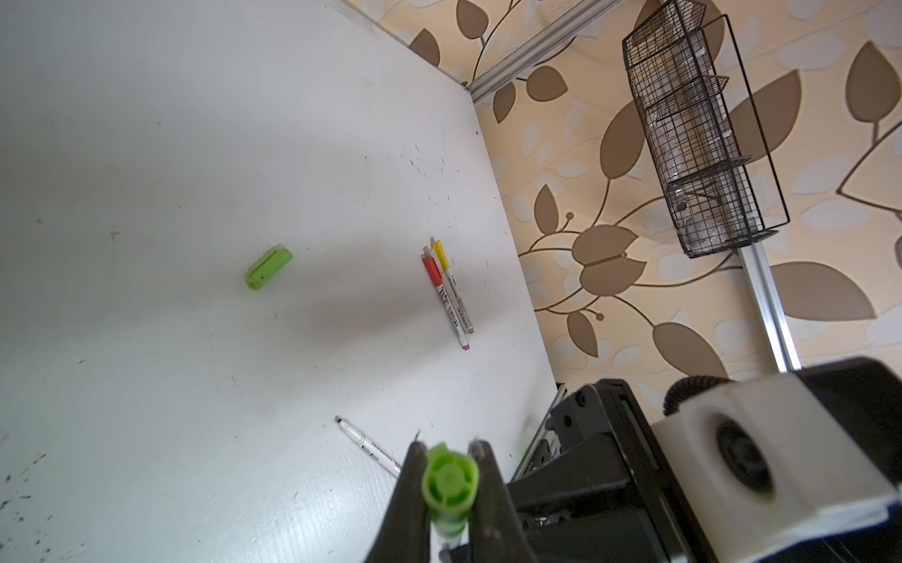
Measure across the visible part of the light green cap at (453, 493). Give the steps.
Real size ≈ 1.2 cm
Edge pixels: (421, 488), (475, 497)
Size in the image = sqrt((475 - 421)^2 + (497 - 488)^2) = 55 px
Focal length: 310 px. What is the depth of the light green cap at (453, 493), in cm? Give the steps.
Distance from the camera = focal length * real size / size in the image = 310 * 1.2 / 55 = 6.8 cm
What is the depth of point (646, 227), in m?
0.64
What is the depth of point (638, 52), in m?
0.57
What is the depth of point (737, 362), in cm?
59.0
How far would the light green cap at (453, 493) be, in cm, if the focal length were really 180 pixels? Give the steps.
Distance from the camera = focal length * real size / size in the image = 180 * 1.2 / 55 = 3.9 cm
